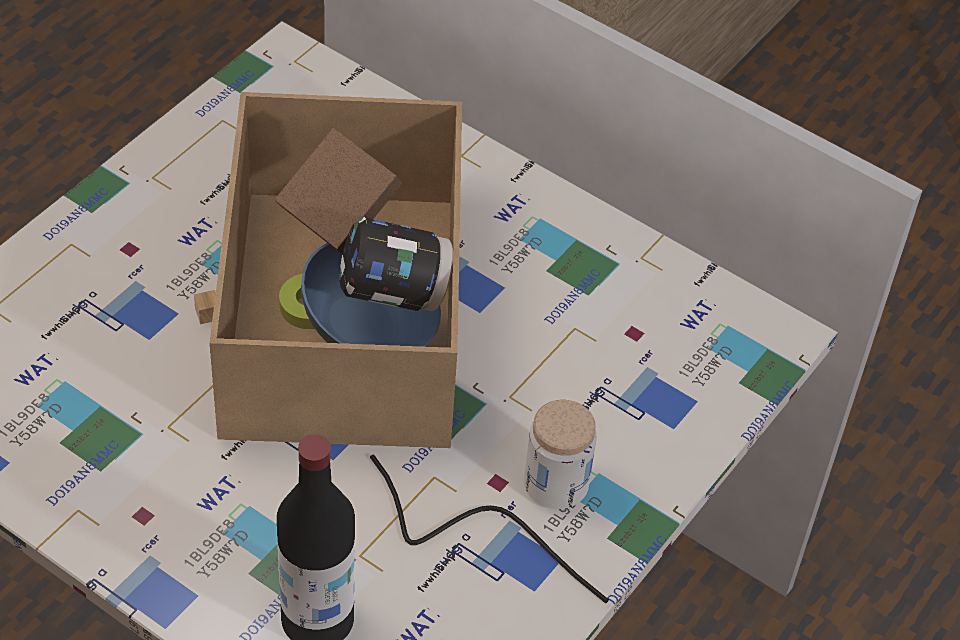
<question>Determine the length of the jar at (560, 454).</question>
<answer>Approximately 0.12 m</answer>
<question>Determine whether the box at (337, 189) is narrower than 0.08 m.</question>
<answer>No</answer>
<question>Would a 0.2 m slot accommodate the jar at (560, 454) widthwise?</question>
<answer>Yes</answer>
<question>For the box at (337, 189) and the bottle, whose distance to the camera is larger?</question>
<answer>The box</answer>
